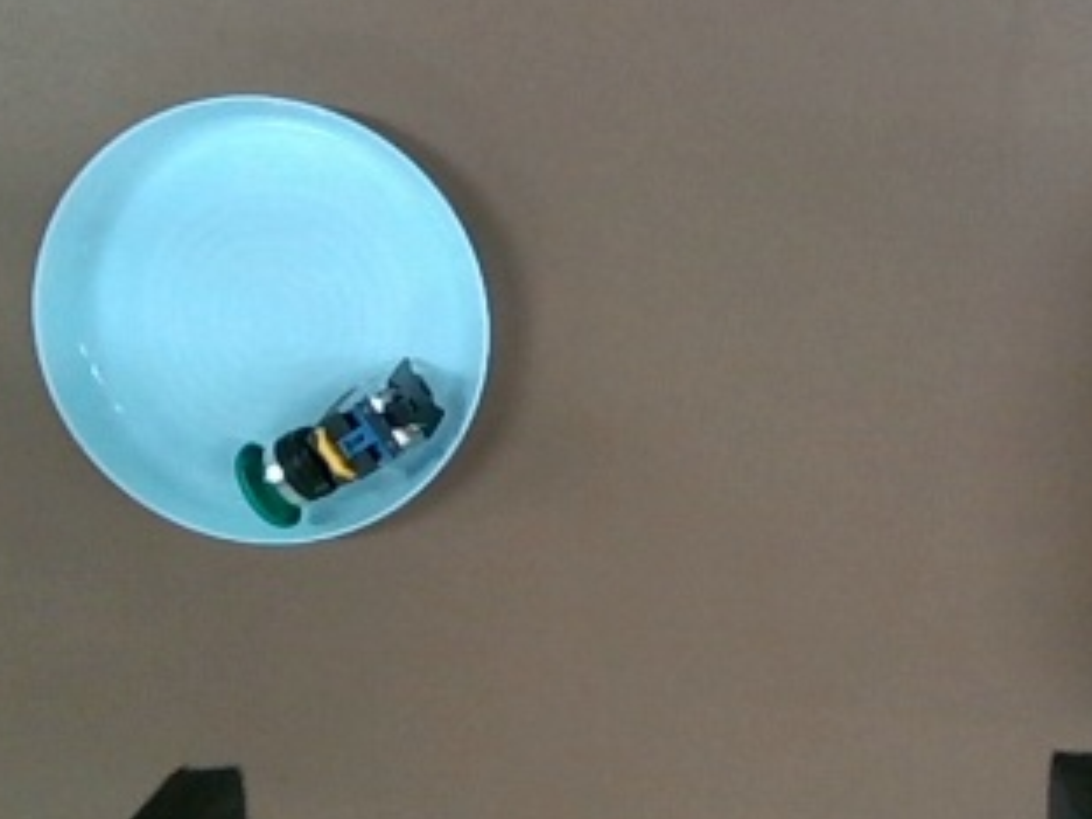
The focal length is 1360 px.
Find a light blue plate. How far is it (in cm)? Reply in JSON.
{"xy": [246, 260], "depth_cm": 55.4}
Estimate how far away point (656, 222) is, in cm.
55.3
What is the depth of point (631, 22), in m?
0.54
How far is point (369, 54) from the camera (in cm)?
54.3
